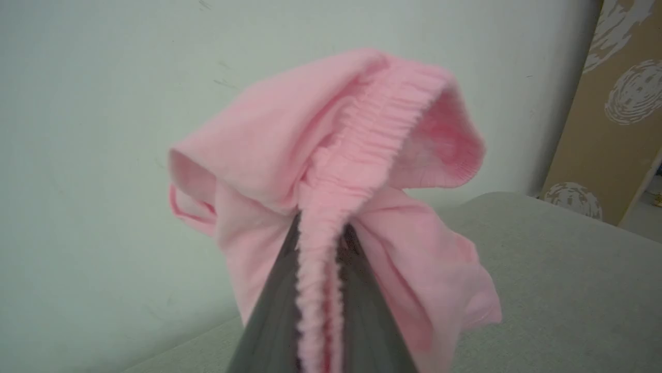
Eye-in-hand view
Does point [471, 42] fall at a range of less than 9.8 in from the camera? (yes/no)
No.

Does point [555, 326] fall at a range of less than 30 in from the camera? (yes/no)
Yes.

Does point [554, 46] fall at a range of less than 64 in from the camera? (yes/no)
Yes.

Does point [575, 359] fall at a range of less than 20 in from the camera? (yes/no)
Yes.

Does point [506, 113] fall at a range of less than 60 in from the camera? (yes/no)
Yes.

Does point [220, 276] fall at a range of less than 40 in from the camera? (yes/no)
Yes.

